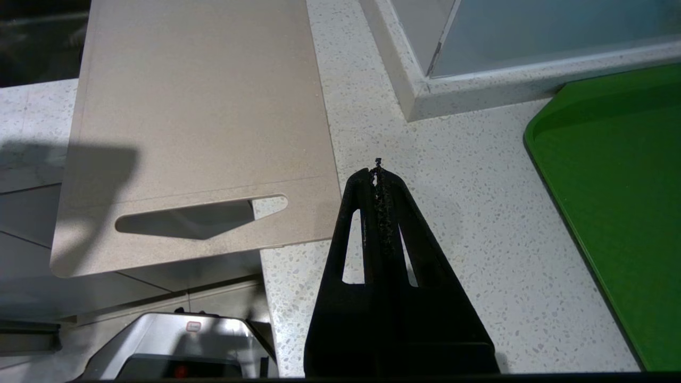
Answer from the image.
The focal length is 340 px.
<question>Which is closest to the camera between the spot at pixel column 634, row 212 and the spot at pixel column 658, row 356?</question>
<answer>the spot at pixel column 658, row 356</answer>
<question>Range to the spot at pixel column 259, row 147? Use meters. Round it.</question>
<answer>approximately 0.32 metres</answer>
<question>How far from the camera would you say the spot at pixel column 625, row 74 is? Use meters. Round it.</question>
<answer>approximately 0.36 metres</answer>
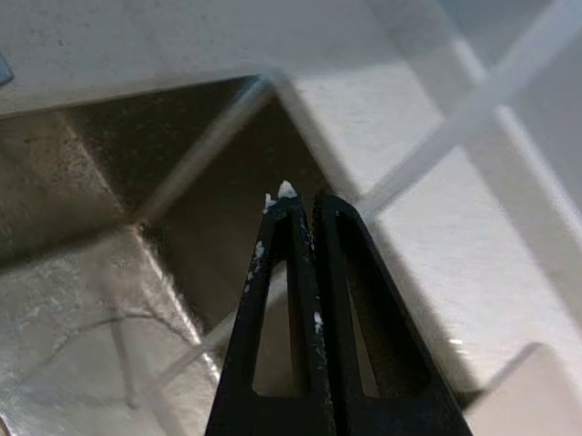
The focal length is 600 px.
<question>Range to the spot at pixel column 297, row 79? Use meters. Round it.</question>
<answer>approximately 0.43 metres</answer>
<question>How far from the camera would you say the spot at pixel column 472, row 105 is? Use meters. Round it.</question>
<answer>approximately 0.51 metres</answer>
